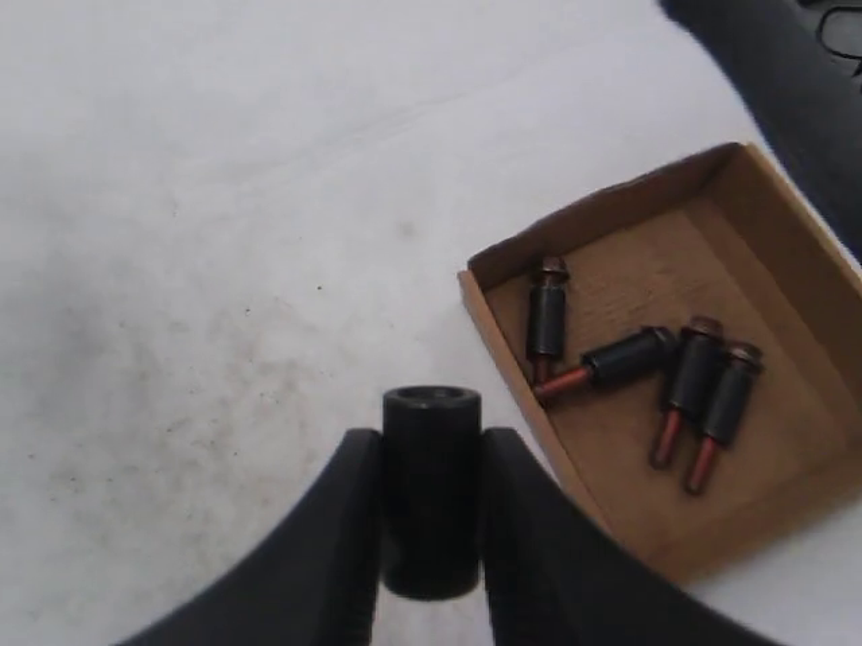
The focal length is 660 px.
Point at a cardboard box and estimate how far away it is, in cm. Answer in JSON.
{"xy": [707, 236], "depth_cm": 33.6}
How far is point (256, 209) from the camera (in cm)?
33.8
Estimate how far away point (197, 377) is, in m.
0.32
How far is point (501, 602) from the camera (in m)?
0.10
